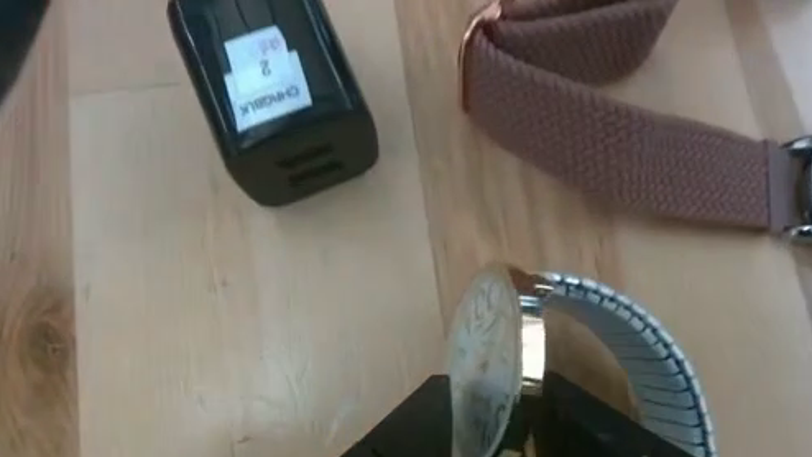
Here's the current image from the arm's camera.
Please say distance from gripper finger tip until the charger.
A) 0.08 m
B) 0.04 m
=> A
